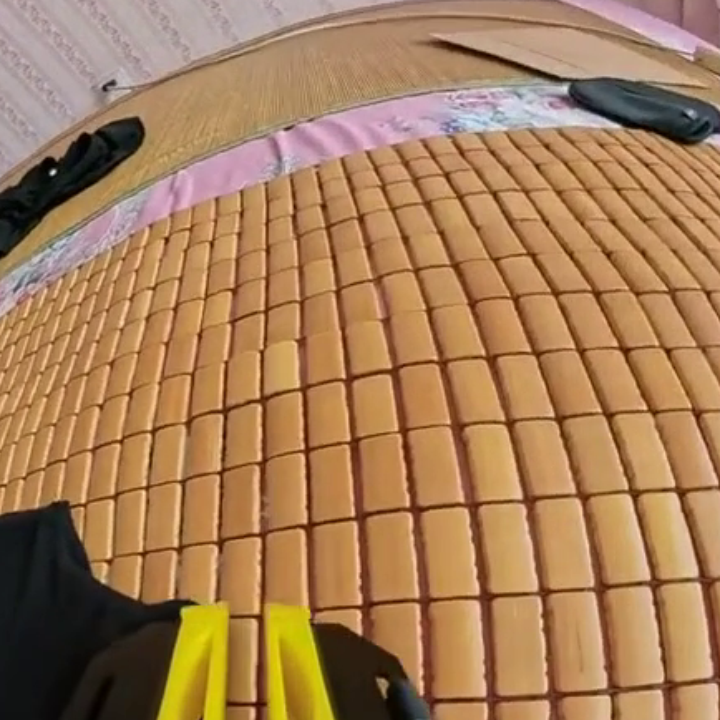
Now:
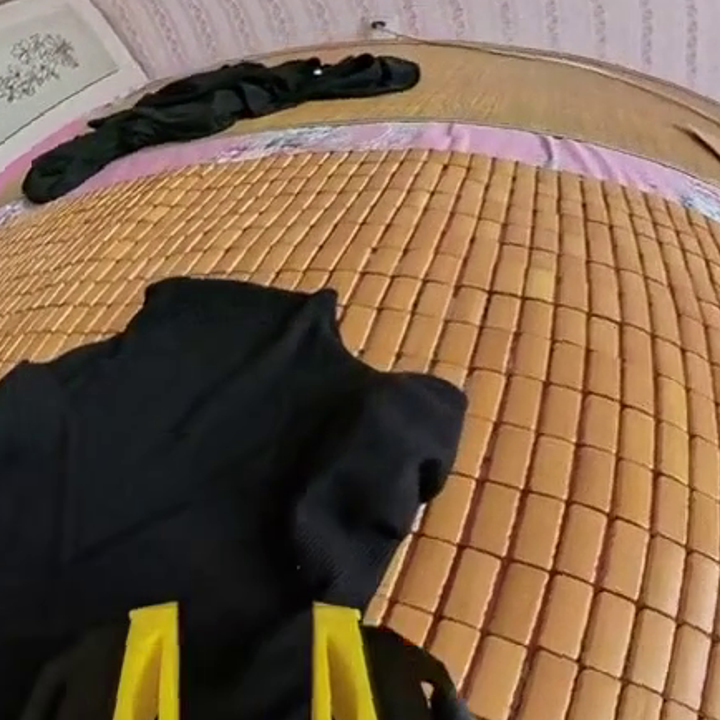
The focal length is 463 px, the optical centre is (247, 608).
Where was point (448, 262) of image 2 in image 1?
[176, 382]
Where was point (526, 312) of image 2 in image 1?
[270, 413]
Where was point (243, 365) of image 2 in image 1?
[10, 623]
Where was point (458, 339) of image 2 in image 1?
[199, 497]
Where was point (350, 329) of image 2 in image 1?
[94, 532]
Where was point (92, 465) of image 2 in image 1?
out of view
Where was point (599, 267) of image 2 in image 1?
[354, 285]
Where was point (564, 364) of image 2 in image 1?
[328, 473]
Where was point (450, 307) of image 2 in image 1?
[185, 451]
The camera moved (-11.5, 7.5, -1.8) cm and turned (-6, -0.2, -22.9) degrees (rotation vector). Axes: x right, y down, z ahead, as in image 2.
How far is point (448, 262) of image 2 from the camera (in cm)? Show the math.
Same point in image 1: (176, 382)
Lens distortion: too large to triangulate
Depth ≈ 23.9 cm
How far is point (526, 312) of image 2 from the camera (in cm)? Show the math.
Same point in image 1: (270, 413)
Lens distortion: too large to triangulate
Depth ≈ 21.1 cm
